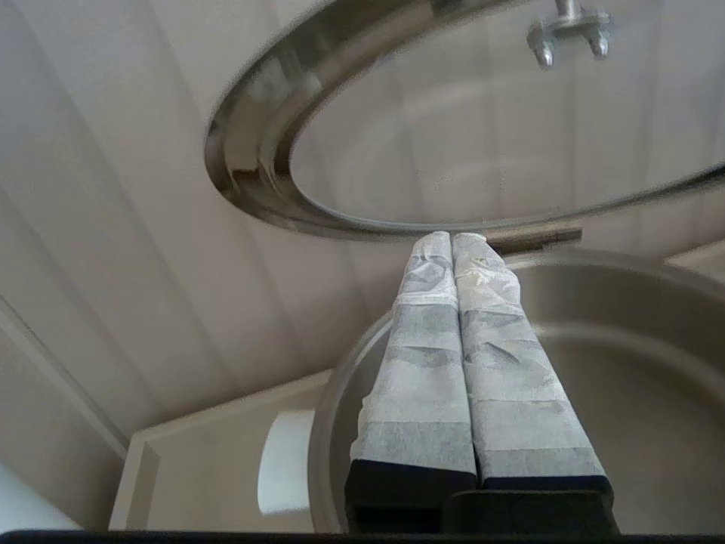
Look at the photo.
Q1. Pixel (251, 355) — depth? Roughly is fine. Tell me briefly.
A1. Estimated at 50 cm.

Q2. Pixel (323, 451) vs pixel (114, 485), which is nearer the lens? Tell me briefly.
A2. Pixel (323, 451) is closer.

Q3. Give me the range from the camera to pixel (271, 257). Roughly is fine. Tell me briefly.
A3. 45 cm, roughly.

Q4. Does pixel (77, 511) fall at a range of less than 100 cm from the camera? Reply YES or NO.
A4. YES

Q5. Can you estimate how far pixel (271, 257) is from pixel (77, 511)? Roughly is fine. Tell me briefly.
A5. I'd say 29 cm.

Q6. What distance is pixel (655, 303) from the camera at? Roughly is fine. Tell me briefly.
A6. It's 36 cm away.

